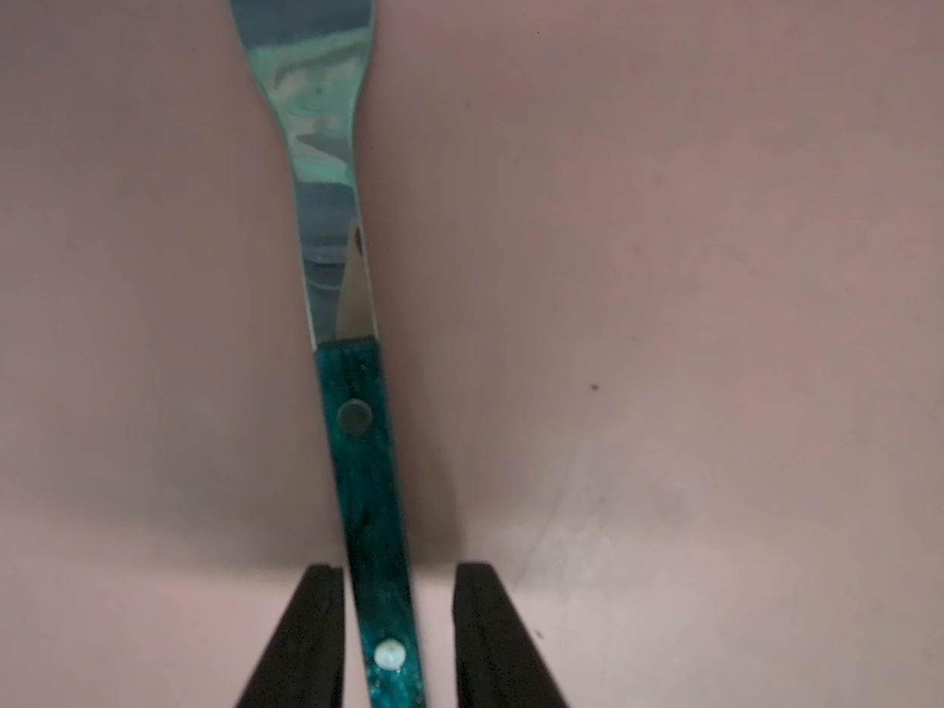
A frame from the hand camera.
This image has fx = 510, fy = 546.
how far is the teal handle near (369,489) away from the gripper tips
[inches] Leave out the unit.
0.7

